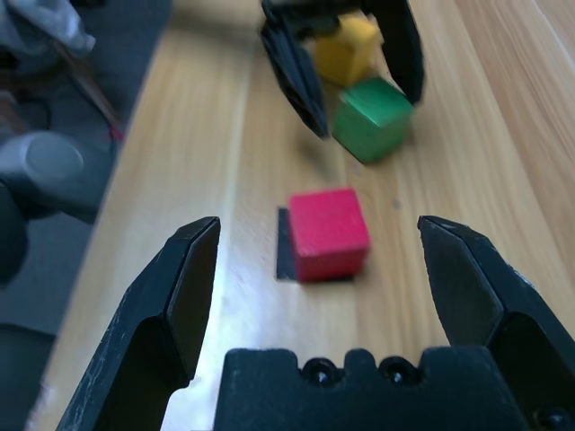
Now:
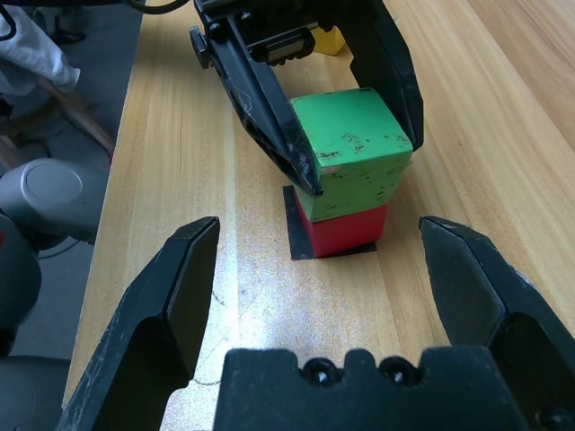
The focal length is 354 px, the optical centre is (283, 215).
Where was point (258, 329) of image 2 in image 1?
[235, 340]
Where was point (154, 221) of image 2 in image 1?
[152, 221]
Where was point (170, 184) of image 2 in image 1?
[172, 187]
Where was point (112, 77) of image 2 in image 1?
[125, 49]
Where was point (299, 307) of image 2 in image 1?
[275, 325]
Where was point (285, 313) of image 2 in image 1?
[261, 329]
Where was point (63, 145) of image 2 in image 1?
[65, 109]
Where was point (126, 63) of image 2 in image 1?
[141, 37]
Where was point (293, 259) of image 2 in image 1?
[277, 279]
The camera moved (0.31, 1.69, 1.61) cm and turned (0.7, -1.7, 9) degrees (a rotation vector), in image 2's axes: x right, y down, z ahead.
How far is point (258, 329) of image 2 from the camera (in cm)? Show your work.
Match in image 1: (235, 340)
Lens distortion: small
With the camera's turn undone = (235, 340) rotated by (-0.7, 1.7, -9) degrees = (266, 350)
Shift in y = 350 − 329 = 21 px
Pixels from centre = 350 − 215 = 135 px
Depth = (focal length × move down − pixels from centre × move ahead) ÷ shift = (354 × 1.69 − 135 × 1.61) ÷ 21 = (598.26 − 217.35) ÷ 21 = 380.91 ÷ 21 = 18.1 cm
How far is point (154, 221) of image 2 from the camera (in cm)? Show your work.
Match in image 1: (152, 221)
Lens distortion: small
With the camera's turn undone = (152, 221) rotated by (-0.7, 1.7, -9) degrees = (167, 245)
Shift in y = 245 − 221 = 24 px
Pixels from centre = 245 − 215 = 30 px
Depth = (focal length × move down − pixels from centre × move ahead) ÷ shift = (354 × 1.69 − 30 × 1.61) ÷ 24 = (598.26 − 48.3) ÷ 24 = 549.96 ÷ 24 = 22.9 cm
